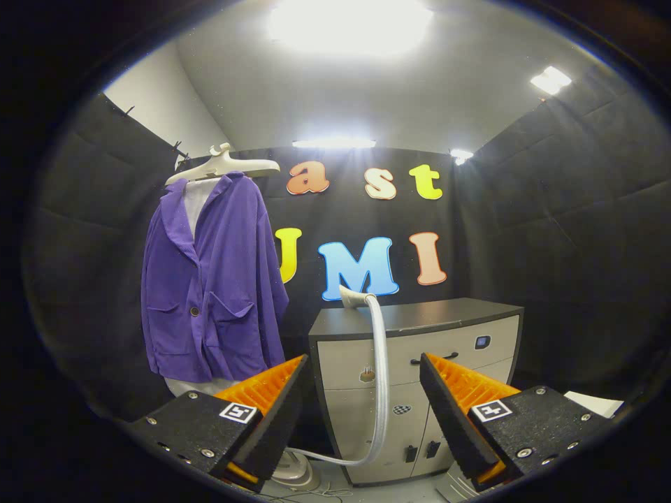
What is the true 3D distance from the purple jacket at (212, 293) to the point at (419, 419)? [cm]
56.6

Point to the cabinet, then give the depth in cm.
(456, 318), 43.4cm

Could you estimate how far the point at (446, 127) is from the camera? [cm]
229.7

